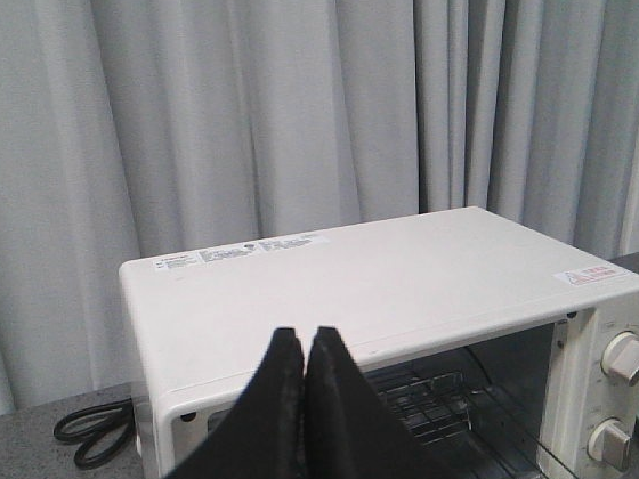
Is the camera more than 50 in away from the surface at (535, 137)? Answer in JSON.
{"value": false}
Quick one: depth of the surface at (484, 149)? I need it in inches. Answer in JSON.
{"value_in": 30.8}
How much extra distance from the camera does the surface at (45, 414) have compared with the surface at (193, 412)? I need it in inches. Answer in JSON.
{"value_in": 12.0}
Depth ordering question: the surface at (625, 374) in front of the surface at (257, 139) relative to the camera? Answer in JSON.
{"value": true}
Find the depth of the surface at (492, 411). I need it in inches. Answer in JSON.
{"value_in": 19.7}
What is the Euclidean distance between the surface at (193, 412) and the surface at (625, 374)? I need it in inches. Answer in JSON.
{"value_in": 11.6}
